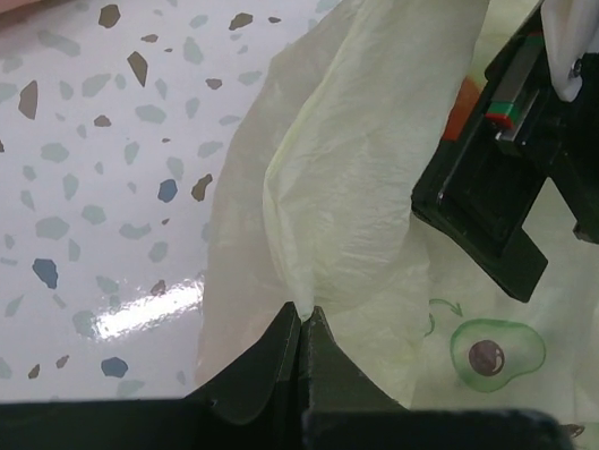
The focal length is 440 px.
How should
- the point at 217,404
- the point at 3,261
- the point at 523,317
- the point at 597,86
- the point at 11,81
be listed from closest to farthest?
the point at 217,404, the point at 597,86, the point at 523,317, the point at 3,261, the point at 11,81

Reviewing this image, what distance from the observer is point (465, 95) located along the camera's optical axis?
150 mm

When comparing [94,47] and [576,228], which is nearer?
[576,228]

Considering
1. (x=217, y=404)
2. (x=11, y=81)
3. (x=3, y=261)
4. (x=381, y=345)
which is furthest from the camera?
(x=11, y=81)

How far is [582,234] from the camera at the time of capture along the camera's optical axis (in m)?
0.17

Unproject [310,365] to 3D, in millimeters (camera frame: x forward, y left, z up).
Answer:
(90, -2, -29)

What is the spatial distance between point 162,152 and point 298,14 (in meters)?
0.14

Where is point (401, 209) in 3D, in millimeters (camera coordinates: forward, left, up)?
(140, -33, 5)

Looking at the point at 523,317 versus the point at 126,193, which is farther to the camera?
the point at 126,193

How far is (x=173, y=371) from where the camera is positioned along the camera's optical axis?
0.27 m

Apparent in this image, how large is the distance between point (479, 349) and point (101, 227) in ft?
0.81

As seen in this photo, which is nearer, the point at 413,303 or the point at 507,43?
the point at 507,43

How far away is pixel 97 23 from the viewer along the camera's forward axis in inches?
12.54

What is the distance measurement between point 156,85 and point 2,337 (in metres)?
0.18

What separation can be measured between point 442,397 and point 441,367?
0.02m

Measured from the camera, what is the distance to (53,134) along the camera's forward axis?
11.84 inches

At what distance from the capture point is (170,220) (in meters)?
0.29

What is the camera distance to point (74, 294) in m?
0.28

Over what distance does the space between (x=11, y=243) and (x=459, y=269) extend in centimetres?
27.9

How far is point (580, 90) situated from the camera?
12.4cm

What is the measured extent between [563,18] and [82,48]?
0.30m

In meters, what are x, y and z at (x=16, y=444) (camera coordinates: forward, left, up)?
(0.032, 0.020, -0.016)

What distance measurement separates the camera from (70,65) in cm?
31.1
